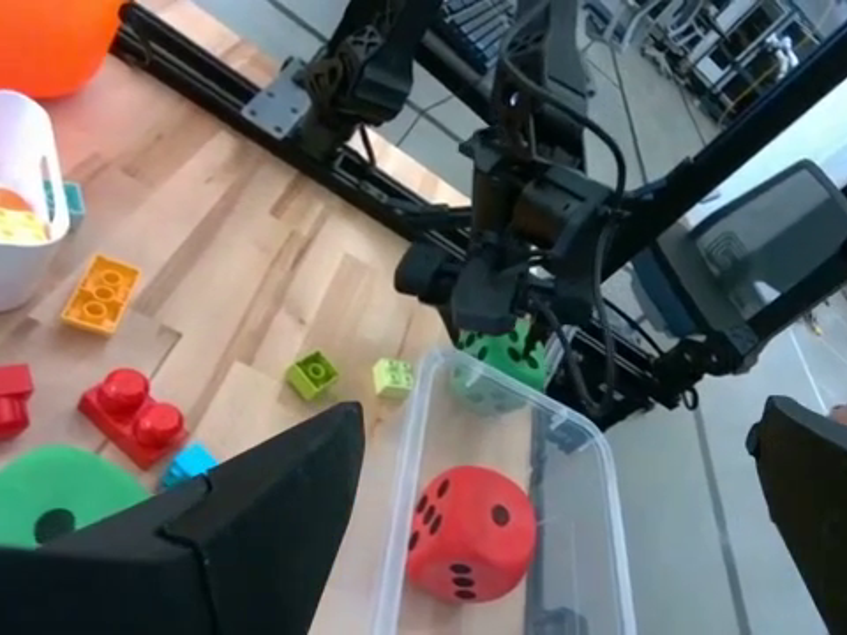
**In this photo, is the gripper on the left or the right side of the red block at (134, 420)?**
right

**In this wrist photo, which way must the blue block at (186, 461) be shifted sideways to sit at the horizontal centre?**
right

**Can you tell me whether moving the gripper 4 inches forward would leave its fingertips short of the red block at (134, 420)? (yes/no)**
Yes

